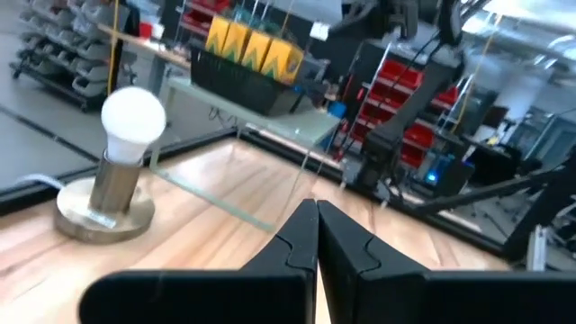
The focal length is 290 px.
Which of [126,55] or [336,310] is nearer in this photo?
[336,310]

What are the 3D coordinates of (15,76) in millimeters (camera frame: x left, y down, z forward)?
(2560, -825, 2693)

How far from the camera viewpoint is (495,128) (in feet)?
11.41

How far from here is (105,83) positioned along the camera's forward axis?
257.2cm

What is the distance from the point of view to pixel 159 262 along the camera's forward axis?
30.5 cm

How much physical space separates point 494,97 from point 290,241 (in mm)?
4544

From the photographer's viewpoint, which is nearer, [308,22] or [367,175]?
[367,175]

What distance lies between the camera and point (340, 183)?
720mm

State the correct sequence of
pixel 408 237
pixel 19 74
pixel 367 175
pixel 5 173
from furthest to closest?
pixel 19 74 → pixel 5 173 → pixel 367 175 → pixel 408 237

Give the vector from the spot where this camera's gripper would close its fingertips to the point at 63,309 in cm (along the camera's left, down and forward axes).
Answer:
(18.9, 9.5, 11.8)

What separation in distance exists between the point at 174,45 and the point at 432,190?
127.07 inches

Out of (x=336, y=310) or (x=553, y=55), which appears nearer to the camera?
(x=336, y=310)

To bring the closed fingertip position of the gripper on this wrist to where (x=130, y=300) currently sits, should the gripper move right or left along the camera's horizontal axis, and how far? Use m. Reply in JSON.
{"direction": "left", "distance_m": 0.030}

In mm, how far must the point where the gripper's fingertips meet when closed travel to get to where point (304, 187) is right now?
524

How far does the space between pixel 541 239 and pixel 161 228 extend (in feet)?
2.45

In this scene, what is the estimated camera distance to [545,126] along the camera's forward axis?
3.63 m

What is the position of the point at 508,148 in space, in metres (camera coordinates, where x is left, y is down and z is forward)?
(-2.576, -0.196, 3.415)

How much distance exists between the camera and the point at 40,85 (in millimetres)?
2710

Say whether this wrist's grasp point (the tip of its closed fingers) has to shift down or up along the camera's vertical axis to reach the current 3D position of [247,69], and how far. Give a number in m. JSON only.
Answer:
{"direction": "up", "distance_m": 0.141}

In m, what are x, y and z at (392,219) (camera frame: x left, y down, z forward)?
(-0.228, 0.121, 0.648)

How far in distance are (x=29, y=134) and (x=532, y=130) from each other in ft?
16.77

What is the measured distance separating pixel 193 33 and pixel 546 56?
473.4 cm

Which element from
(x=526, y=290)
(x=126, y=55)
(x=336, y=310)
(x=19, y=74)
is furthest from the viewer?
(x=19, y=74)

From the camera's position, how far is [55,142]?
6.413 feet

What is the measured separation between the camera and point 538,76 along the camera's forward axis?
11.928 feet

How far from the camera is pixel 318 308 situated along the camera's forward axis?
0.33 m

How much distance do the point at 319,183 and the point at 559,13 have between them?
178.62 inches
